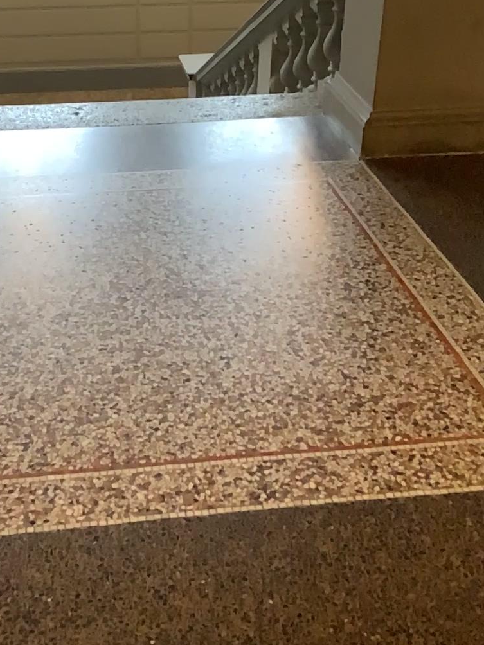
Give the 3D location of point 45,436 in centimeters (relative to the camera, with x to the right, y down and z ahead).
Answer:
(-46, 27, 238)

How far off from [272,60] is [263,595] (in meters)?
3.31

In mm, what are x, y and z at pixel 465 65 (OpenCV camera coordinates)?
(863, -995, 3996)

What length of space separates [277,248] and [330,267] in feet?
0.67

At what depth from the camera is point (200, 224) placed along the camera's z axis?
344 cm

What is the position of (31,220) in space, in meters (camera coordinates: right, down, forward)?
(-0.72, -0.35, 3.44)

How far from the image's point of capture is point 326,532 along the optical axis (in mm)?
2147

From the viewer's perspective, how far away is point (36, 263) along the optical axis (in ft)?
10.3

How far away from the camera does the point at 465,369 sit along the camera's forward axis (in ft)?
8.92

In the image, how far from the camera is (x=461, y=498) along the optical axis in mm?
2261

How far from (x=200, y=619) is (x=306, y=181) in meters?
2.19

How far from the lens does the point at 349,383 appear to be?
2639 millimetres

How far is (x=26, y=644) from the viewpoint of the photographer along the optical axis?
1.85 m

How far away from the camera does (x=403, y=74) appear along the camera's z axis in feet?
13.0

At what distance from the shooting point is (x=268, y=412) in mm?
2509
